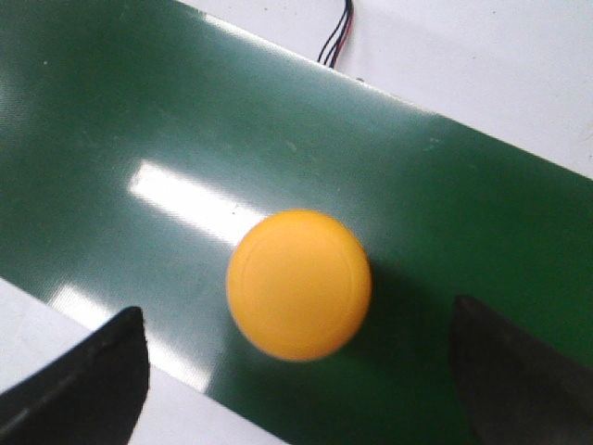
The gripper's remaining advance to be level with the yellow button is 0.013m.
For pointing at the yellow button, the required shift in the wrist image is up.
